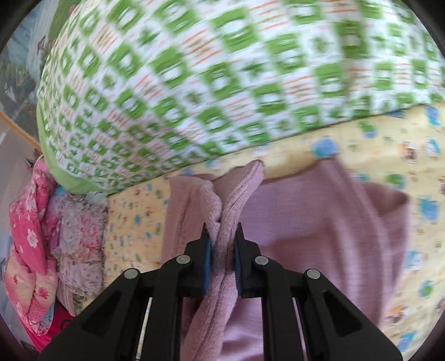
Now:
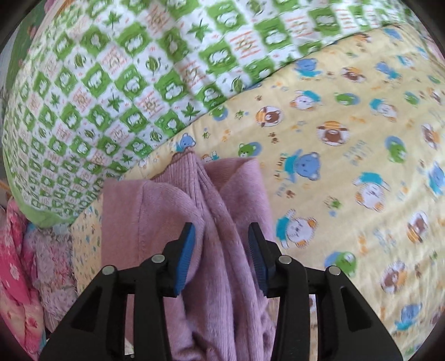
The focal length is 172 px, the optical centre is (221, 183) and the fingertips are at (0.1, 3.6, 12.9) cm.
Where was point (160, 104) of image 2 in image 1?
[310, 94]
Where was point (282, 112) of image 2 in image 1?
[418, 153]
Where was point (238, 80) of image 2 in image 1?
[389, 104]
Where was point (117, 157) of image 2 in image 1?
[219, 137]
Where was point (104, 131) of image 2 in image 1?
[220, 100]
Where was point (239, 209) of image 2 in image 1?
[395, 240]
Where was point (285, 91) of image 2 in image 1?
[419, 132]
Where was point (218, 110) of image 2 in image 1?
[364, 125]
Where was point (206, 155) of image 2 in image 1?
[354, 170]
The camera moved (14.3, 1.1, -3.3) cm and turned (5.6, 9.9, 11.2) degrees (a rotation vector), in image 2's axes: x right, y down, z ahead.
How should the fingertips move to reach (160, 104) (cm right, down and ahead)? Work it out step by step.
Same point in image 1: (310, 94)
Lens distortion: too large to triangulate
Depth ≈ 22.0 cm
Right of the camera ≈ -8.9 cm
Down from the camera ≈ -11.5 cm
Offset = (right, down, depth) − fingertips = (-8.9, -11.5, 22.0) − (0.1, 3.6, 12.9) = (-9.0, -15.1, 9.1) cm
Is that point where the fingertips would close? no
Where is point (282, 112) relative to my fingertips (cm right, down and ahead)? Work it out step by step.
Same point in image 1: (418, 153)
Lens distortion: too large to triangulate
Depth ≈ 17.6 cm
Right of the camera ≈ 6.9 cm
Down from the camera ≈ -8.0 cm
Offset = (right, down, depth) − fingertips = (6.9, -8.0, 17.6) − (0.1, 3.6, 12.9) = (6.8, -11.6, 4.7) cm
Is that point where the fingertips would close? no
